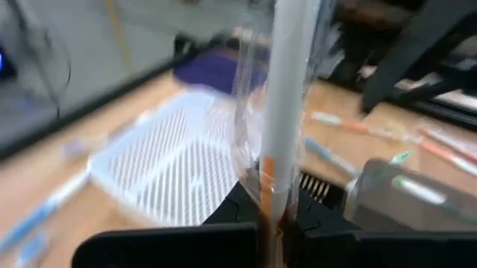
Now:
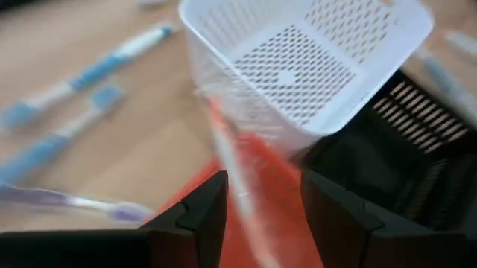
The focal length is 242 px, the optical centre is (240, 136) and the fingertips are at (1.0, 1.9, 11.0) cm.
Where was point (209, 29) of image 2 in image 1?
[116, 171]
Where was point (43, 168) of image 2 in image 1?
out of view
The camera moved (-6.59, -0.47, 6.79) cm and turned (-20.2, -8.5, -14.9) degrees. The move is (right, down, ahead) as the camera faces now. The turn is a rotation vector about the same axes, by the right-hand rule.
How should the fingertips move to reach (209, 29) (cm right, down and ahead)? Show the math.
Same point in image 1: (116, 171)
Lens distortion: small
Without the rotation = (116, 171) rotated by (20.2, 8.5, 14.9) degrees = (161, 58)
Disparity in x = 161 - 209 = -48 px
Pixels from centre = 161 - 240 = -79 px
Depth = (focal length * move right - pixels from centre * move ahead) / disparity = (242 * (-6.59) - (-79) * 6.79) / (-48) = (-1594.78 - (-536.41)) / (-48) = -1058.37 / (-48) = 22.0 cm
Right of the camera ~ -2.9 cm
Down from the camera ~ -9.8 cm
From the fingertips = (right, down, depth) - fingertips = (-2.9, -9.8, 22.0) - (1.0, 1.9, 11.0) = (-3.9, -11.7, 11.0) cm
Between the fingers? no
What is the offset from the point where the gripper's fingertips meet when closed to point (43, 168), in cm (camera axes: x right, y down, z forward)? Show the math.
Same point in image 1: out of view, so can't triangulate
Estimated depth ~ 19.3 cm
Right of the camera ~ -15.9 cm
Down from the camera ~ 2.6 cm
From the fingertips = (right, down, depth) - fingertips = (-15.9, 2.6, 19.3) - (1.0, 1.9, 11.0) = (-16.9, 0.7, 8.3) cm
Between the fingers? no
